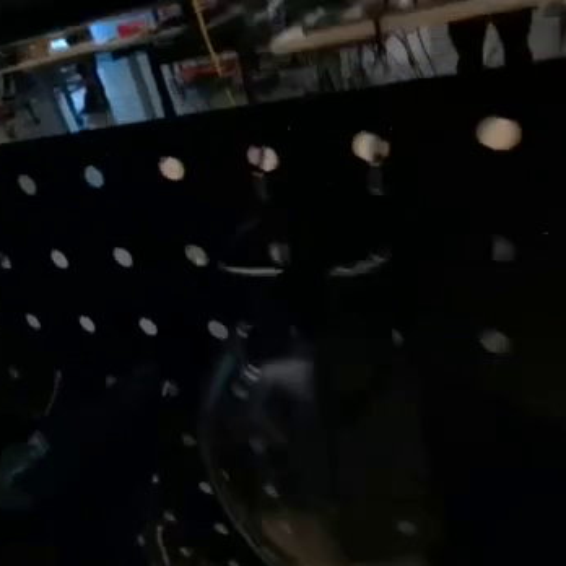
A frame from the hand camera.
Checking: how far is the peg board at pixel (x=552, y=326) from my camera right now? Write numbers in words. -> Fifteen centimetres
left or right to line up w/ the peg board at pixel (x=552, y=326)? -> Right
